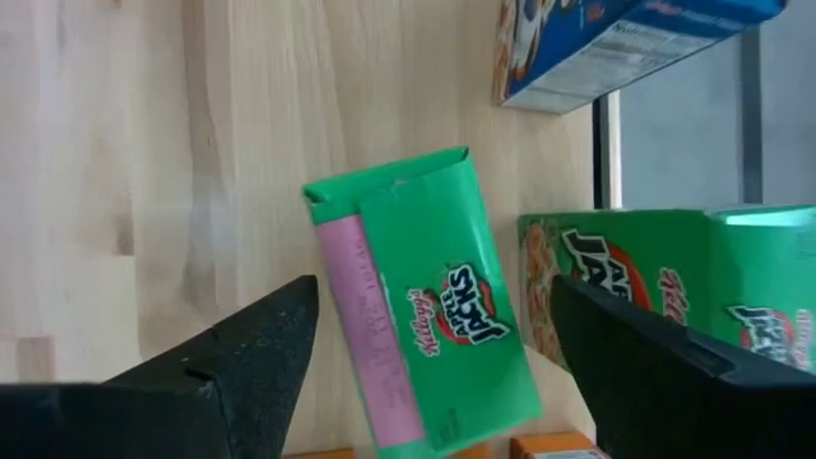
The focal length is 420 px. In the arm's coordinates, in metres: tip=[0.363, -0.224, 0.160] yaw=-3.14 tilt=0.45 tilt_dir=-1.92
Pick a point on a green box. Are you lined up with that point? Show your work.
Green box: pixel (427, 319)
Spot straight below the gripper: (446, 296)
Offset right in the picture ≈ -0.007 m
Offset up in the picture ≈ -0.003 m
Picture right, in the arm's axes = (cos(yaw), sin(yaw)) = (cos(-3.14), sin(-3.14)) = (-1.000, -0.002)
Picture up, in the arm's axes = (-sin(yaw), cos(yaw)) = (0.002, -1.000)
Move = offset right * picture right + offset up * picture up = -0.007 * (-1.000, -0.002) + (-0.003) * (0.002, -1.000) = (0.007, 0.003) m
Goal = tip + move = (0.363, -0.224) + (0.007, 0.003) = (0.370, -0.221) m
Distance to move = sqrt(0.007^2 + 0.003^2) = 0.008 m
Lined up (within 0.02 m)? 0.008 < 0.02, so yes
